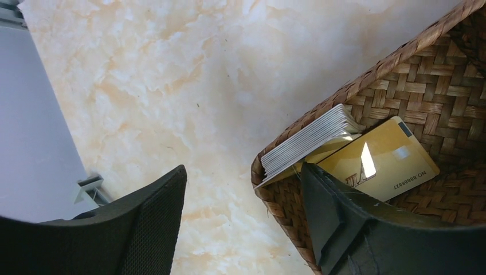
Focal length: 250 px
Of the gold VIP card at (383,163) and the woven basket at (422,86), the fingertips are closer to the gold VIP card.
